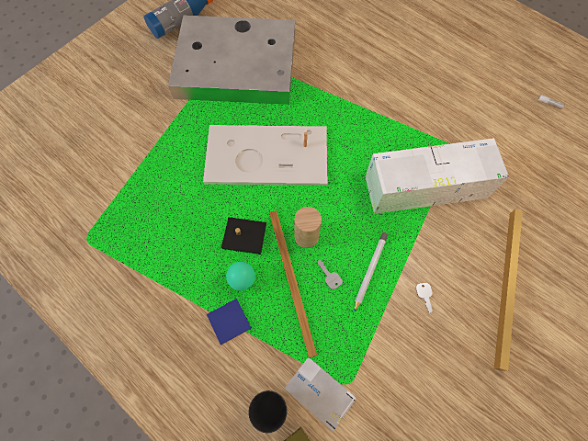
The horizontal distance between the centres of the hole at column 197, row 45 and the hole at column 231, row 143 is 20.5 cm.
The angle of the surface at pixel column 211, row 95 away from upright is 0 degrees.
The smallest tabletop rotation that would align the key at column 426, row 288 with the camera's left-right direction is 81 degrees.
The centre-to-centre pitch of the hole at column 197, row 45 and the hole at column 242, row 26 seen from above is 9.5 cm.
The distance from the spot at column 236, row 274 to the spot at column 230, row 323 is 7.6 cm.
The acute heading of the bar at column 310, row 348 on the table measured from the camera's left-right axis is 75 degrees.
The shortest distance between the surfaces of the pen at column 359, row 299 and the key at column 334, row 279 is 2.8 cm.
